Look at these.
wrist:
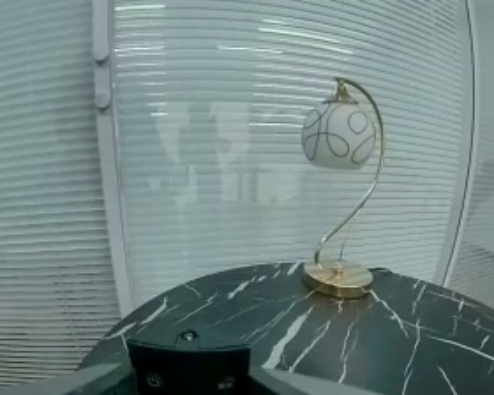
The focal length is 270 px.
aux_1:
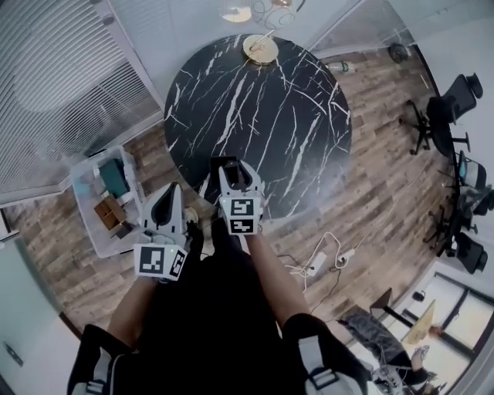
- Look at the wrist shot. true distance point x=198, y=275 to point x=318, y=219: 33.2 centimeters.
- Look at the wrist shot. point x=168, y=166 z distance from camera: 55.4 centimeters.
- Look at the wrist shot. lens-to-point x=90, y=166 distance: 50.4 centimeters.
